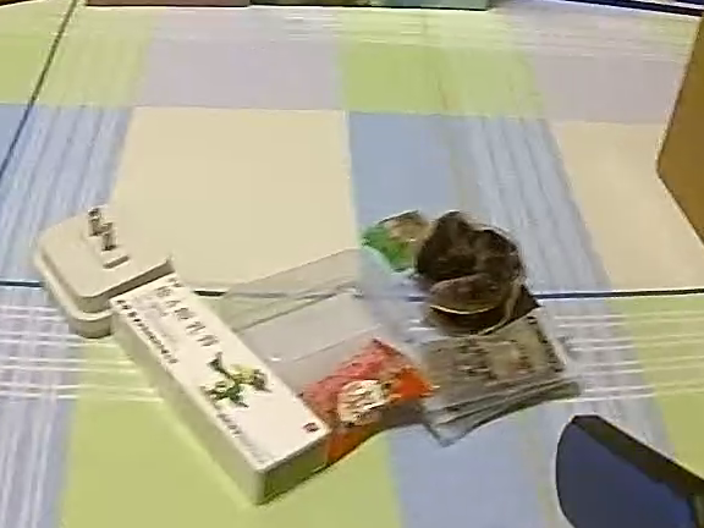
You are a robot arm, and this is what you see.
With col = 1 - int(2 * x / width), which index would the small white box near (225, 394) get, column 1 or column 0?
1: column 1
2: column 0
1: column 1
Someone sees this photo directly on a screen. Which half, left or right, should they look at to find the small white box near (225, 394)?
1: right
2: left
2: left
